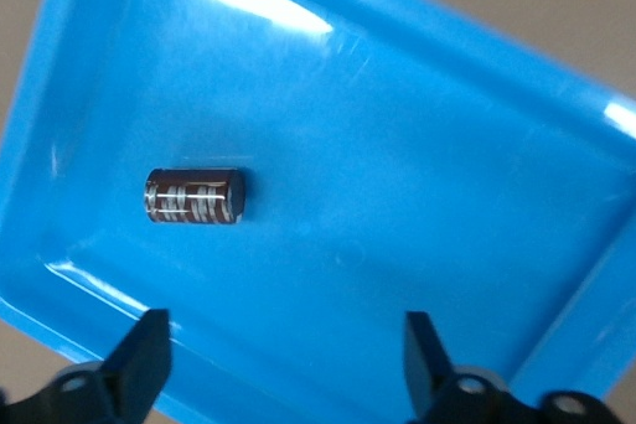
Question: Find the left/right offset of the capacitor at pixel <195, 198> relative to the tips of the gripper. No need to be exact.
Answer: 5 cm to the left or so.

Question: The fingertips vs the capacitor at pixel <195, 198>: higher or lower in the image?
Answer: The fingertips are lower in the image.

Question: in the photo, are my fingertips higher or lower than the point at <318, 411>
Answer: In the photo, the fingertips appear higher than the point at <318, 411>.

